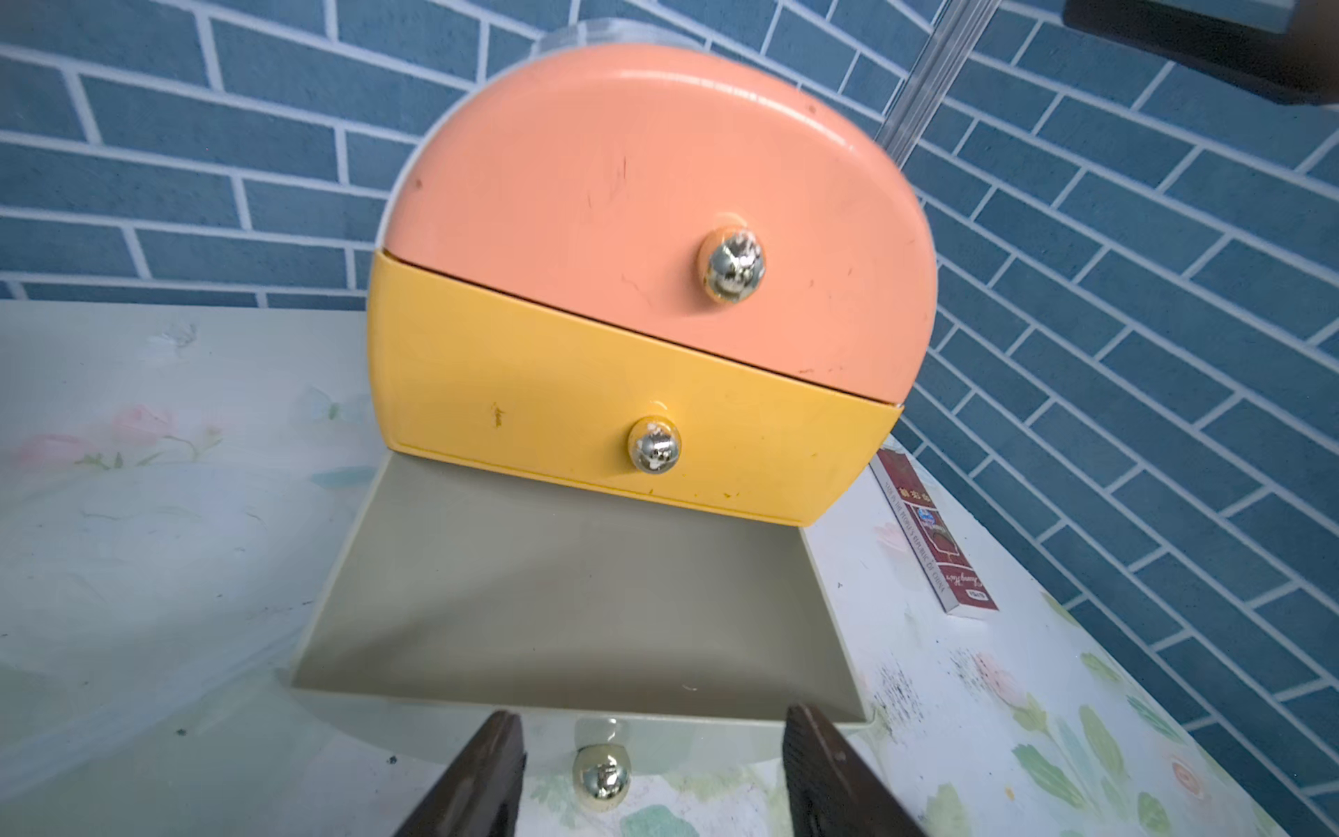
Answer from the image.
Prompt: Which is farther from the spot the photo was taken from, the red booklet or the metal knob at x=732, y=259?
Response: Probably the red booklet.

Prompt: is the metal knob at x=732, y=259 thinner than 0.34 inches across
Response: No.

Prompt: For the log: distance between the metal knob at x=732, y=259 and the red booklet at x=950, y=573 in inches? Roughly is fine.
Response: I'd say 16 inches.

